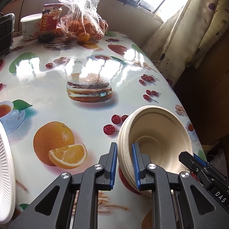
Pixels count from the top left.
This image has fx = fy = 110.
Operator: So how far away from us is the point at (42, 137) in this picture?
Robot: Roughly 12.8 centimeters from the viewpoint.
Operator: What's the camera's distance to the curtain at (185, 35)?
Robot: About 33.4 centimeters.
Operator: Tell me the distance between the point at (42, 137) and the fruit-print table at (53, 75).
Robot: Roughly 12.8 centimeters in a straight line.
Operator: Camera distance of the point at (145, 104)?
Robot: 24.5 centimeters or so.
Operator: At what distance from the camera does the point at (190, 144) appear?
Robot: Its depth is about 14.5 centimeters.
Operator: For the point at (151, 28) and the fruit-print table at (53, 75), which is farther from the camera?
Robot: That would be the point at (151, 28).
